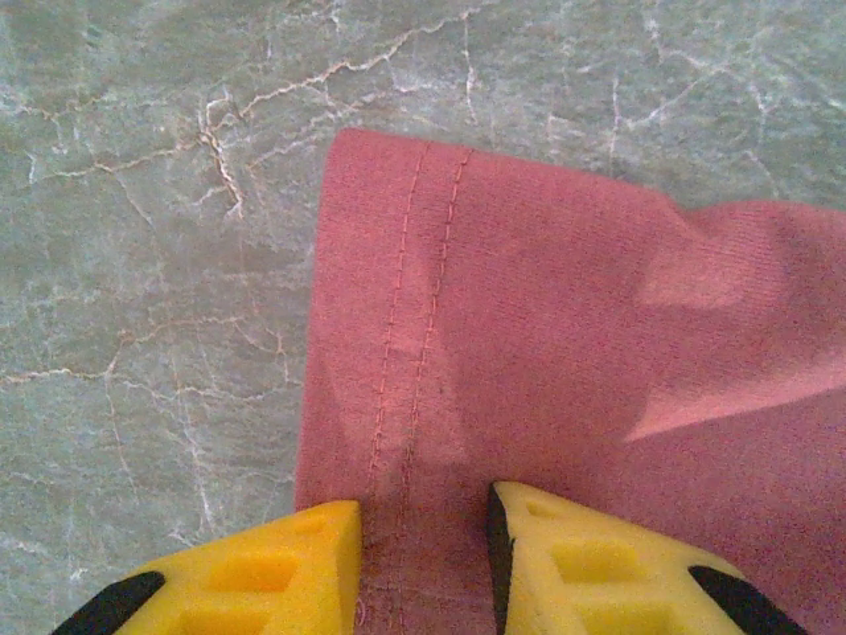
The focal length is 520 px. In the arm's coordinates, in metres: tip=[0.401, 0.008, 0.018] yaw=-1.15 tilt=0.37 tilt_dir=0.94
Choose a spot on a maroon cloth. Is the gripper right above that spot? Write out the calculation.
Maroon cloth: at (612, 349)
Spot straight below the gripper: (424, 507)
Offset right in the picture ≈ 0.031 m
Offset up in the picture ≈ 0.031 m
Picture right, in the arm's axes = (cos(yaw), sin(yaw)) = (cos(-1.15), sin(-1.15)) = (0.408, -0.913)
Picture up, in the arm's axes = (-sin(yaw), cos(yaw)) = (0.913, 0.408)
Move = offset right × picture right + offset up × picture up = 0.031 × (0.408, -0.913) + 0.031 × (0.913, 0.408) = (0.041, -0.016) m
Goal = tip + move = (0.401, 0.008) + (0.041, -0.016) = (0.442, -0.008) m
Length of the move = √(0.041² + (-0.016)²) = 0.044 m
Lined up (within 0.02 m)? 0.044 ≥ 0.02, so no
